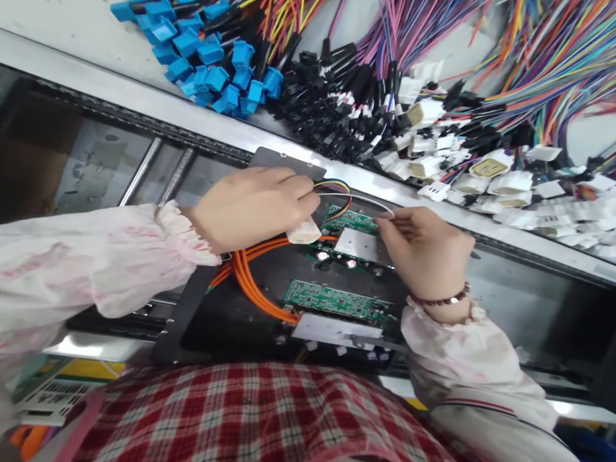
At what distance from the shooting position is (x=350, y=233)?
0.790 feet

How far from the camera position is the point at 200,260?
0.142 metres

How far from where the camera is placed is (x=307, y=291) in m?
0.266

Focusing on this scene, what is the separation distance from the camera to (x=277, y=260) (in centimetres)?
24.9

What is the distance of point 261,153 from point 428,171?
189mm

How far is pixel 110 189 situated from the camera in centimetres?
28.1

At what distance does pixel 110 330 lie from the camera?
8.26 inches

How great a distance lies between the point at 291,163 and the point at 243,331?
0.825ft

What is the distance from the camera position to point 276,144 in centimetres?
23.7

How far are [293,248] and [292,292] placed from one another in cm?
7.5

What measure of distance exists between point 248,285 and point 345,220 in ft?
0.523

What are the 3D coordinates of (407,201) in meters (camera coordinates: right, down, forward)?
(0.132, -0.054, 0.293)

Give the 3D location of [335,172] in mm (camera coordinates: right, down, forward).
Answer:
(34, -99, 267)

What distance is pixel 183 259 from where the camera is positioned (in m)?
0.140

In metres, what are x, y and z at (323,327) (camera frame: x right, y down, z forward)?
(0.017, 0.148, 0.241)

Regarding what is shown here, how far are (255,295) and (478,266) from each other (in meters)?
0.510

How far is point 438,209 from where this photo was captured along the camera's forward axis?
0.311 meters

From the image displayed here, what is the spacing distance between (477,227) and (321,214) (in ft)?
0.806
